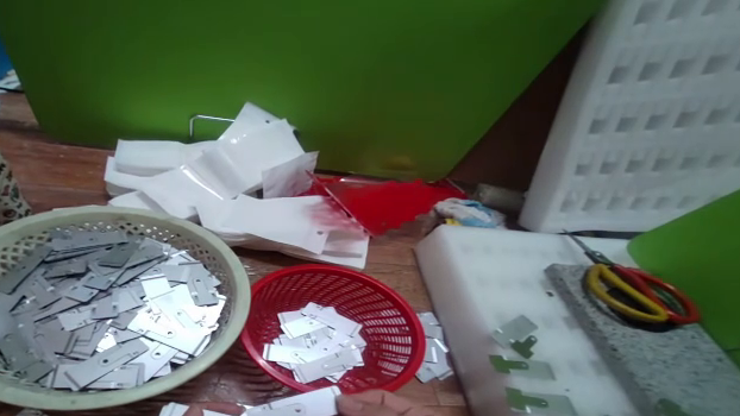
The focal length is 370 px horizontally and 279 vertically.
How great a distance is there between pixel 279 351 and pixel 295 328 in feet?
0.121

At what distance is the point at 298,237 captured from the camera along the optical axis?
424 millimetres

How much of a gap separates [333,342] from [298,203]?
0.222 metres

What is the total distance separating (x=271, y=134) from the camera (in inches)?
20.38

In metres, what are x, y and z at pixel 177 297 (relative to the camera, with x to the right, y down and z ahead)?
(-0.157, 0.093, 0.279)

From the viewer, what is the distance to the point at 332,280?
0.380m

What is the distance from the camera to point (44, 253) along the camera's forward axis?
26.9 centimetres

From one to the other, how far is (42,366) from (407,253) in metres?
0.451

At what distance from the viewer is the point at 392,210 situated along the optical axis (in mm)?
599

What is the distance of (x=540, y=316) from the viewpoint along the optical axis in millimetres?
428

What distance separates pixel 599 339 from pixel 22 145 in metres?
0.753

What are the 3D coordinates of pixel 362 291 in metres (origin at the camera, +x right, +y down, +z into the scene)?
(-0.004, 0.110, 0.385)

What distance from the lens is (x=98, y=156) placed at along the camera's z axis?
0.489 m

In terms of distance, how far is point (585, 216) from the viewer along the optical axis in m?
0.612

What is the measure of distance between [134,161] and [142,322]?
0.983ft

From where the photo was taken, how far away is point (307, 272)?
1.198 ft

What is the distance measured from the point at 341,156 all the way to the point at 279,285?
328 millimetres

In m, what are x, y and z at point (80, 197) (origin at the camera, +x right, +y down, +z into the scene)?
(-0.355, -0.031, 0.417)
